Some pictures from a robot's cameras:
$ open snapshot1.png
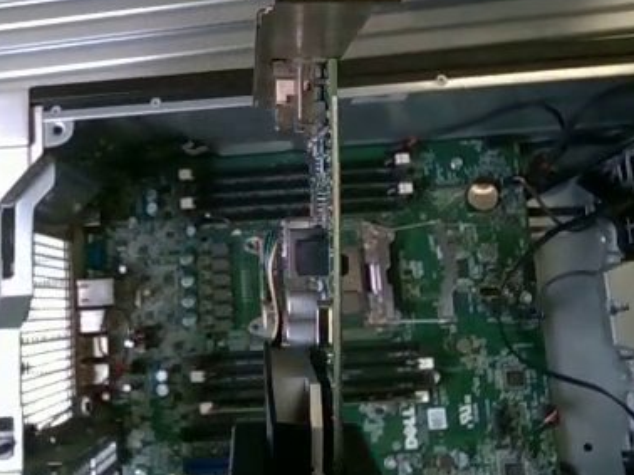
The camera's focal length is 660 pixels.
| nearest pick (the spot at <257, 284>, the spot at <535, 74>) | the spot at <535, 74> |
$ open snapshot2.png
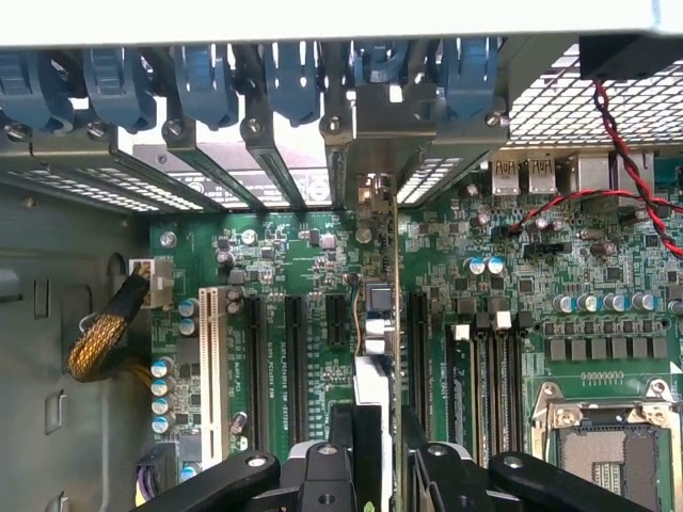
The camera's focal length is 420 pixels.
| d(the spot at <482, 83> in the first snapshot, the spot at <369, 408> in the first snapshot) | 232 millimeters |
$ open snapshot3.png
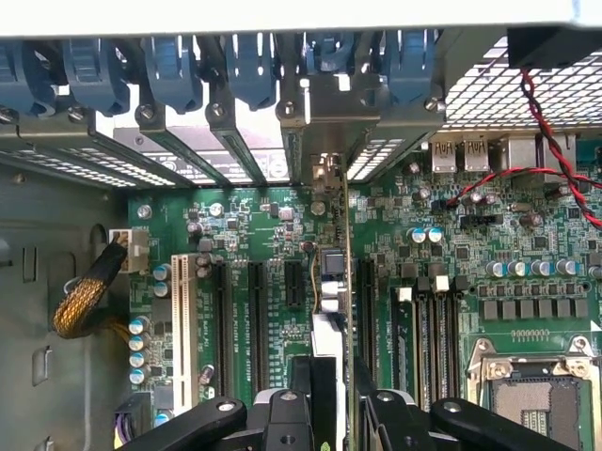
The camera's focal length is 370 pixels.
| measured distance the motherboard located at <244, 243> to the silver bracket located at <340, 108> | 126 millimeters |
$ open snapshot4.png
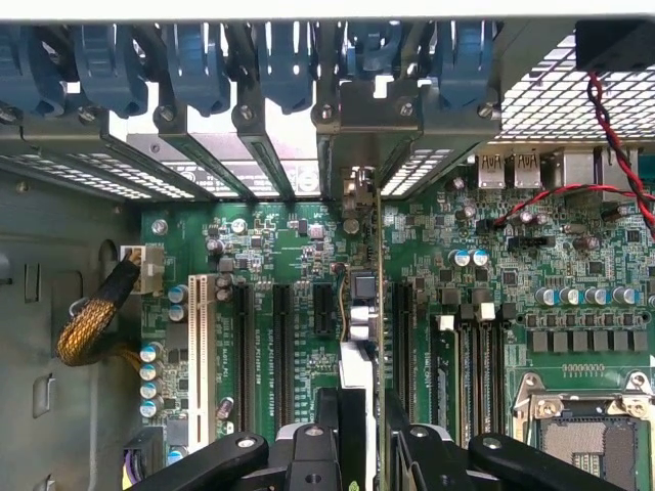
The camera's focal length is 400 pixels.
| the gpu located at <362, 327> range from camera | 150 millimeters |
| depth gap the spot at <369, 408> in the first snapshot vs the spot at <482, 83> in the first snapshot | 132 millimeters |
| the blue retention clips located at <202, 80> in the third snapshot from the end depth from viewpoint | 93 millimeters |
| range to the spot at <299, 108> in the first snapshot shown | 146 millimeters |
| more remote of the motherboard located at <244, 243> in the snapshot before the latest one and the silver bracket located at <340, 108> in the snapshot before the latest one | the motherboard |
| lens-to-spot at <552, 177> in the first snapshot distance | 473 millimeters |
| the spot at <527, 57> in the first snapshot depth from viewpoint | 318 millimeters |
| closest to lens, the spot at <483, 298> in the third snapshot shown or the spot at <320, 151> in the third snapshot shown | the spot at <320, 151> in the third snapshot shown |
